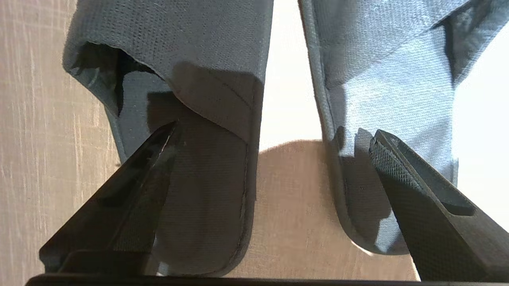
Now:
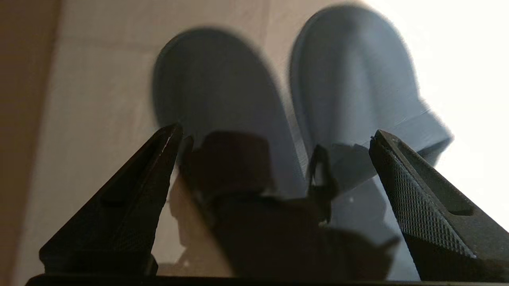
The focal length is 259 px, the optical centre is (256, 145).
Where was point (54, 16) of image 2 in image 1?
out of view
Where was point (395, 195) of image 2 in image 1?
on the gripper
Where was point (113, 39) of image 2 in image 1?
out of view
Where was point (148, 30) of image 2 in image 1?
out of view
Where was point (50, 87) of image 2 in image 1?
out of view
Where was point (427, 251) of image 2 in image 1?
on the gripper
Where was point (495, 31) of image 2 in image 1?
out of view
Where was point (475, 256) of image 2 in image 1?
on the gripper
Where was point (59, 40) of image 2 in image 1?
out of view
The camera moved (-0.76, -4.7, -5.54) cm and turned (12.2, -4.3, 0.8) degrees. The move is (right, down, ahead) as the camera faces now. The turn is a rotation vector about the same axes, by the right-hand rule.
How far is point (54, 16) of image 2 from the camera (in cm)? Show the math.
Match in image 1: out of view, so can't triangulate
Estimated depth ≈ 22.5 cm
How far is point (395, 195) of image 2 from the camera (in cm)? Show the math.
Match in image 1: it moves with the camera, so can't triangulate
Estimated depth ≈ 10.7 cm
